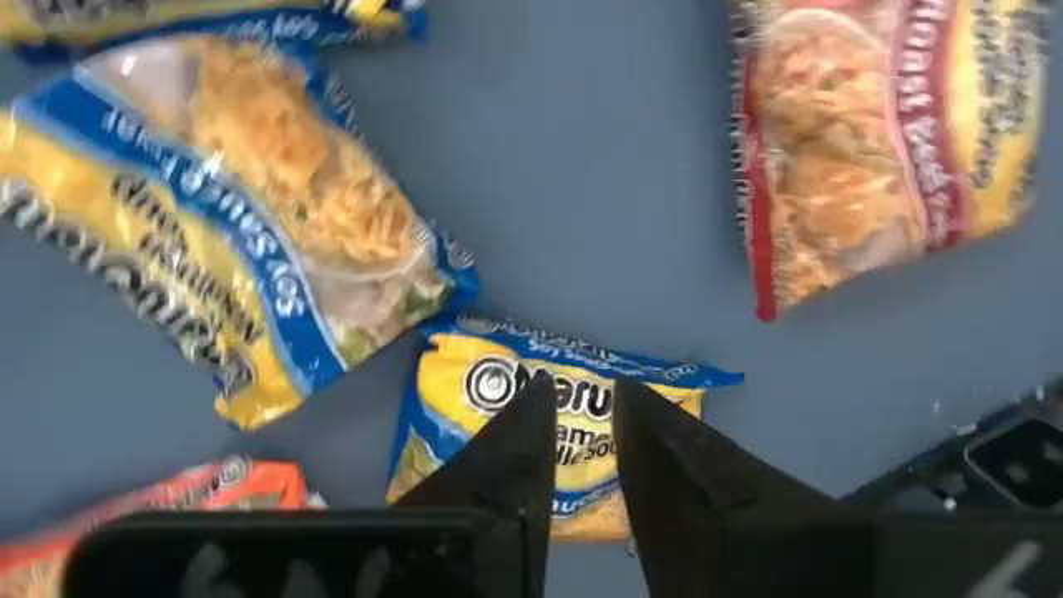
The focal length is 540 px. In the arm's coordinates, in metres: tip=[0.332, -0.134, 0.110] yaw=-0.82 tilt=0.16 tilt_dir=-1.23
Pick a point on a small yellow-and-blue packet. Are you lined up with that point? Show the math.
Small yellow-and-blue packet: at (474, 386)
Spot straight below the gripper: (520, 240)
Offset right in the picture ≈ -0.022 m
Offset up in the picture ≈ -0.045 m
Picture right, in the arm's axes = (cos(yaw), sin(yaw)) = (cos(-0.82), sin(-0.82)) = (0.682, -0.731)
Picture up, in the arm's axes = (-sin(yaw), cos(yaw)) = (0.731, 0.682)
Move = offset right · picture right + offset up · picture up = -0.022 · (0.682, -0.731) + (-0.045) · (0.731, 0.682) = (-0.048, -0.015) m
Target = tip + move = (0.332, -0.134) + (-0.048, -0.015) = (0.284, -0.149) m
Distance to move = √((-0.048)² + (-0.015)²) = 0.050 m
Lined up (within 0.02 m)? 0.050 ≥ 0.02, so no
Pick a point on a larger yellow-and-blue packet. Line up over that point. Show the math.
Larger yellow-and-blue packet: at (218, 235)
Spot straight below the gripper: (520, 240)
Offset right in the picture ≈ -0.094 m
Offset up in the picture ≈ 0.018 m
Picture right, in the arm's axes = (cos(yaw), sin(yaw)) = (cos(-0.82), sin(-0.82)) = (0.682, -0.731)
Picture up, in the arm's axes = (-sin(yaw), cos(yaw)) = (0.731, 0.682)
Move = offset right · picture right + offset up · picture up = -0.094 · (0.682, -0.731) + 0.018 · (0.731, 0.682) = (-0.051, 0.081) m
Target = tip + move = (0.332, -0.134) + (-0.051, 0.081) = (0.281, -0.053) m
Distance to move = √((-0.051)² + 0.081²) = 0.096 m
Lined up to begin with (within 0.02 m)? 0.096 ≥ 0.02, so no
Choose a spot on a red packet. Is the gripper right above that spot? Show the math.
Red packet: at (864, 151)
Spot straight below the gripper: (520, 240)
Offset right in the picture ≈ 0.107 m
Offset up in the picture ≈ 0.037 m
Picture right, in the arm's axes = (cos(yaw), sin(yaw)) = (cos(-0.82), sin(-0.82)) = (0.682, -0.731)
Picture up, in the arm's axes = (-sin(yaw), cos(yaw)) = (0.731, 0.682)
Move = offset right · picture right + offset up · picture up = 0.107 · (0.682, -0.731) + 0.037 · (0.731, 0.682) = (0.100, -0.053) m
Target = tip + move = (0.332, -0.134) + (0.100, -0.053) = (0.432, -0.187) m
Distance to move = √(0.100² + (-0.053)²) = 0.113 m
Lined up (within 0.02 m)? 0.113 ≥ 0.02, so no
